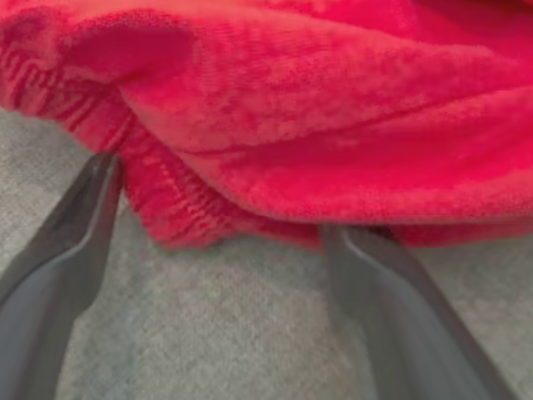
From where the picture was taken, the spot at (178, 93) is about 82 mm away.
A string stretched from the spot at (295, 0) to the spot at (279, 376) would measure 73 mm.
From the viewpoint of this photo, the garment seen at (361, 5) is 87 mm away.
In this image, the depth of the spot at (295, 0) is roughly 86 mm.
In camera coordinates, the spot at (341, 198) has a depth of 88 mm.
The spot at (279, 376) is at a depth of 101 mm.
